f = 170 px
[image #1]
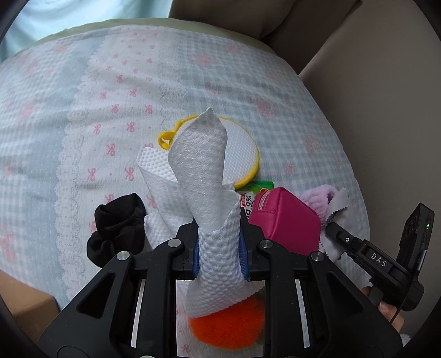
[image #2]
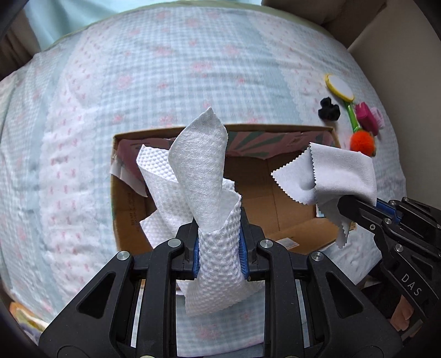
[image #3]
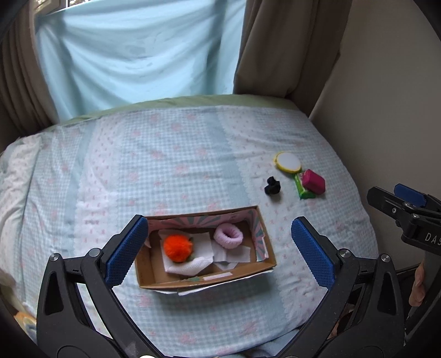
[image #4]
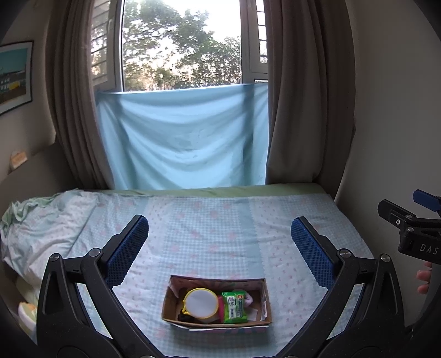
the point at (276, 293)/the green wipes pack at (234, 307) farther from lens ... The point at (276, 293).
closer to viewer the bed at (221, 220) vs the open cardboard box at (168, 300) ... The open cardboard box.
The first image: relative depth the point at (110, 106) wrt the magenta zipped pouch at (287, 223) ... 0.04m.
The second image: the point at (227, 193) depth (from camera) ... 0.10m.
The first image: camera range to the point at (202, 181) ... 0.09m.
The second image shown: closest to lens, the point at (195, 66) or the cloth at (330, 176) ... The cloth at (330, 176).
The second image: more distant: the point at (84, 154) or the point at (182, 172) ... The point at (84, 154).
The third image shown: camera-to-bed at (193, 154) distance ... 0.62m.
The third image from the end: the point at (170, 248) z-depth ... 0.07m.
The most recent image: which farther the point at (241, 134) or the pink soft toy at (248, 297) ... The point at (241, 134).
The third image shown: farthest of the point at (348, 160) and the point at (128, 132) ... The point at (348, 160).
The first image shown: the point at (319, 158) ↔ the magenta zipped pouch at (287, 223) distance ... 0.21m.
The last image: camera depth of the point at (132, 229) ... 0.09m.
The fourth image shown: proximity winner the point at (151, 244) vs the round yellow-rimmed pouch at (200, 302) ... The round yellow-rimmed pouch at (200, 302).
